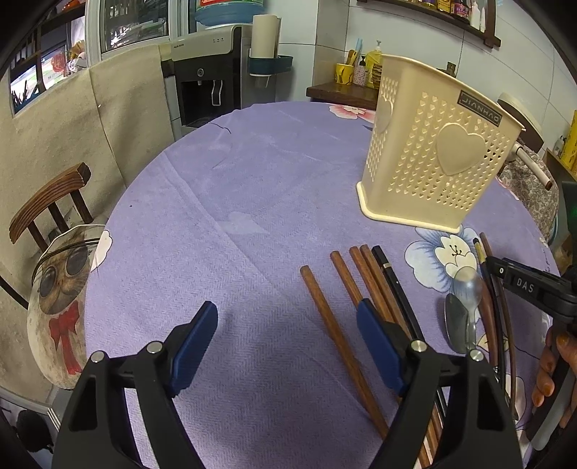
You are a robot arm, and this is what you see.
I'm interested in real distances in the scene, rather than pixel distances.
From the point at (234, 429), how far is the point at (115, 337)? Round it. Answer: Around 0.11 m.
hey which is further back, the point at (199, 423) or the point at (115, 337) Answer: It's the point at (115, 337).
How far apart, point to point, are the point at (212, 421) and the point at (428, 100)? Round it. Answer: Somewhere around 0.26 m.
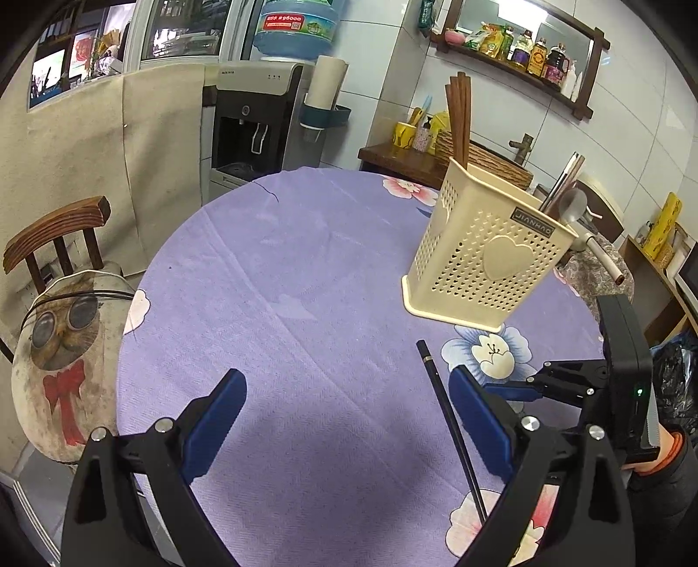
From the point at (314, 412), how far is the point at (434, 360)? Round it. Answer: Around 0.13 m.
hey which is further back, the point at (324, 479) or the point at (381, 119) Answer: It's the point at (381, 119).
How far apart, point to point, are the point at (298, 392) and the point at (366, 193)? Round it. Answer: Somewhere around 0.40 m.
